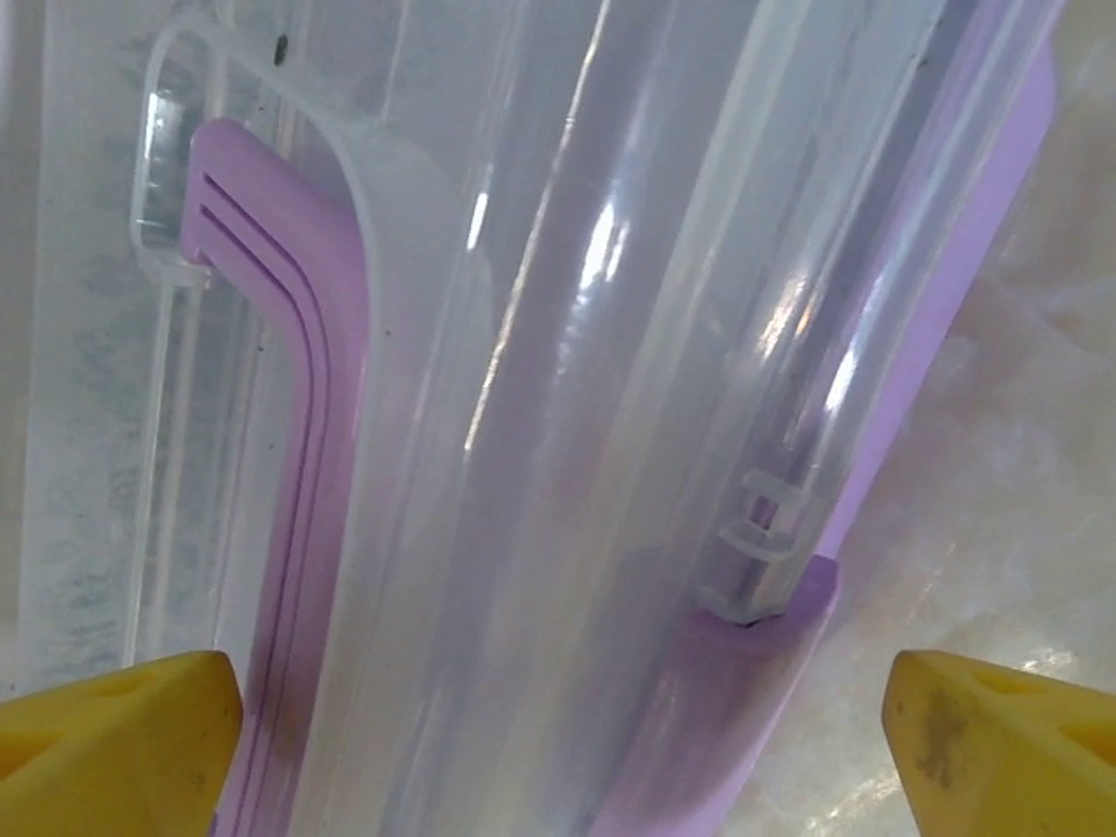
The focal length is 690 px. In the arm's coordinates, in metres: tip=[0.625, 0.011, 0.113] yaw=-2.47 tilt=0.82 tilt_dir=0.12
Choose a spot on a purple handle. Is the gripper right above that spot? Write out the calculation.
Purple handle: pixel (257, 222)
Where the gripper would land: (831, 556)
Gap right in the image ≈ -0.028 m
Gap up in the image ≈ 0.062 m
Image right, in the arm's axes = (cos(yaw), sin(yaw)) = (cos(-2.47), sin(-2.47)) = (-0.783, -0.622)
Image up, in the arm's axes = (-sin(yaw), cos(yaw)) = (0.622, -0.783)
Move = gap right × image right + gap up × image up = -0.028 × (-0.783, -0.622) + 0.062 × (0.622, -0.783) = (0.060, -0.031) m
Target = tip + move = (0.625, 0.011) + (0.060, -0.031) = (0.685, -0.020) m
Length of the move = √(0.060² + (-0.031)²) = 0.068 m
Lined up (within 0.02 m)? 0.068 ≥ 0.02, so no
